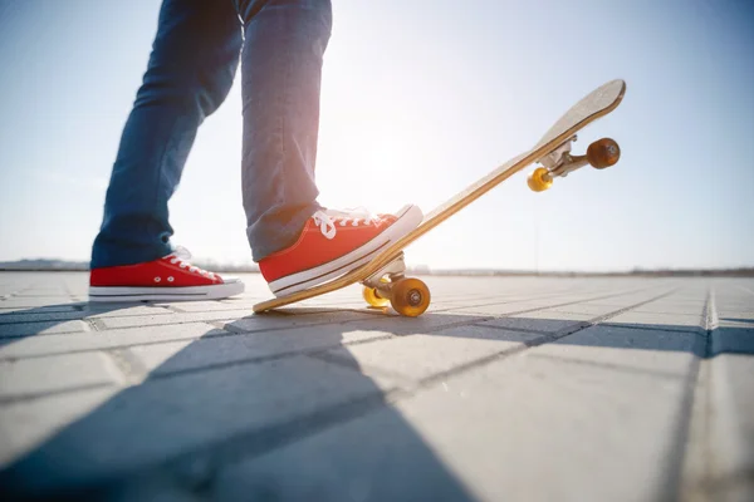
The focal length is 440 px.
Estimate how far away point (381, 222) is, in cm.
68.9
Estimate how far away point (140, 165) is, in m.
0.84
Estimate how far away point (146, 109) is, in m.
0.86
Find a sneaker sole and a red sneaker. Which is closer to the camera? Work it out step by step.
Sneaker sole: pixel (165, 293), depth ≈ 91.2 cm
Red sneaker: pixel (334, 246), depth ≈ 65.9 cm
Depths: 65.9 < 91.2
Answer: red sneaker
